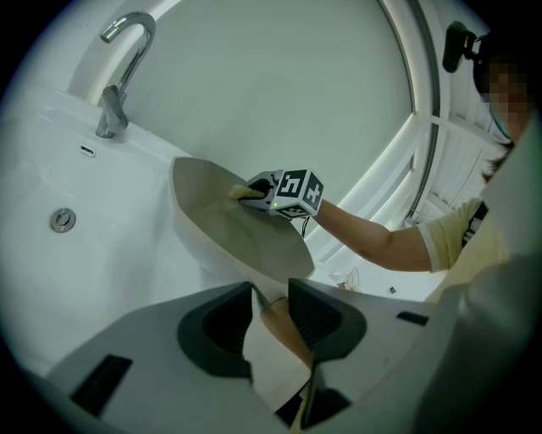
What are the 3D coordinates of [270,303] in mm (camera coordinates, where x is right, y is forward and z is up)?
(-1, 100, -76)

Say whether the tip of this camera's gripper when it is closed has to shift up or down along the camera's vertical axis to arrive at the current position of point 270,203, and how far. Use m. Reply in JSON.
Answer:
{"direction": "up", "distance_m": 0.084}

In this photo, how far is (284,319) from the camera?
0.327 feet

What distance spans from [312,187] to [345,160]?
787 millimetres

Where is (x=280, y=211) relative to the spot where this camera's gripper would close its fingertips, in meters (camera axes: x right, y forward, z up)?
(0.010, 0.128, 0.064)

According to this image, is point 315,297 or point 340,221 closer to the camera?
point 315,297

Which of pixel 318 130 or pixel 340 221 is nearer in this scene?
pixel 340 221

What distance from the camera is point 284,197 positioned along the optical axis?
0.706 feet

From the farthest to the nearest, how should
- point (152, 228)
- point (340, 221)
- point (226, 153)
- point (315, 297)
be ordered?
point (226, 153) > point (340, 221) > point (152, 228) > point (315, 297)

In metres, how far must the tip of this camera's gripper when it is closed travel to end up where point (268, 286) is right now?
0.016

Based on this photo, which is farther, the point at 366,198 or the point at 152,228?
the point at 366,198

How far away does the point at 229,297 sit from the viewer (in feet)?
0.211

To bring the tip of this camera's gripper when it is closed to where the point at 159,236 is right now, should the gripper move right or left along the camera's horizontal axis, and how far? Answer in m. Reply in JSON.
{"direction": "left", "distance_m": 0.188}

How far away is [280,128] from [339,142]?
15.73 inches

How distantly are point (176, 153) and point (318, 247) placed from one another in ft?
4.426

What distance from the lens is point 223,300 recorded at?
0.197 feet

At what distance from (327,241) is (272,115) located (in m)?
1.196

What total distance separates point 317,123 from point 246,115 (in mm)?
352

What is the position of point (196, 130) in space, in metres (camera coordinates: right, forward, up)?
(-0.277, 0.378, 0.321)

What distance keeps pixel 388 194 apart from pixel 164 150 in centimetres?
149.3

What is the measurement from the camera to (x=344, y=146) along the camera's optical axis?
679 mm

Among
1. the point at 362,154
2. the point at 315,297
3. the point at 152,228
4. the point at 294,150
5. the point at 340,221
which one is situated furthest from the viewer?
the point at 362,154

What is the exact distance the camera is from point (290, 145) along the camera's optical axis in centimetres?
56.0

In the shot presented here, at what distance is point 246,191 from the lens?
0.308m

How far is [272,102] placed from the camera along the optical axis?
414 mm

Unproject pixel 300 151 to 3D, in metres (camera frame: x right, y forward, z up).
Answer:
(0.147, 0.598, 0.334)

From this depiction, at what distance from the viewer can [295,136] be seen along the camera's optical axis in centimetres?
53.8
